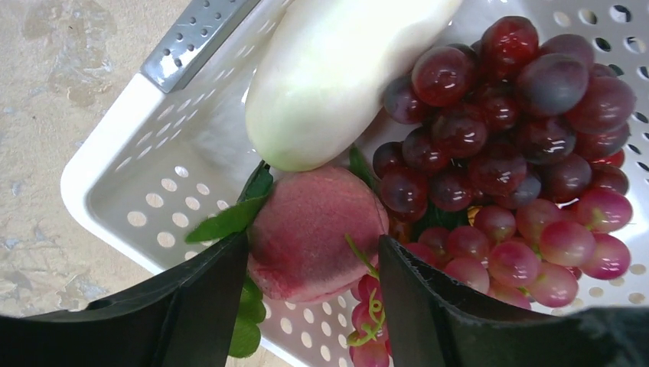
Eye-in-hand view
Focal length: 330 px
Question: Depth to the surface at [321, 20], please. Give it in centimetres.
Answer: 12.7

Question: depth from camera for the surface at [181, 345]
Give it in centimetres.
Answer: 8.0

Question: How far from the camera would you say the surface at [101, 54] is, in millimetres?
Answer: 177

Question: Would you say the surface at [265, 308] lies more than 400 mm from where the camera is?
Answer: no

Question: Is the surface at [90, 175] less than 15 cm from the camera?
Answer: yes

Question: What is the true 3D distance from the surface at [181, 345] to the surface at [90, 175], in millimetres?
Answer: 74

